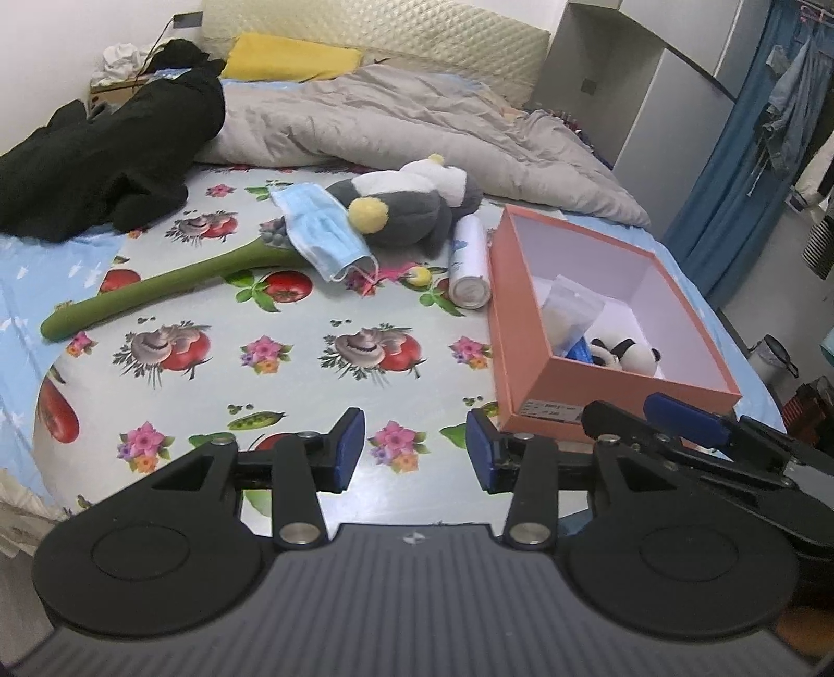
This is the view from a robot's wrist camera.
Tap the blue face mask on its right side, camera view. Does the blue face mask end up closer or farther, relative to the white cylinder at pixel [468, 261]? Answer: farther
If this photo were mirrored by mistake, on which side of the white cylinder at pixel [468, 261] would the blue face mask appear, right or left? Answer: right
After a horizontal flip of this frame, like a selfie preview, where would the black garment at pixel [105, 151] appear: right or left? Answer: right
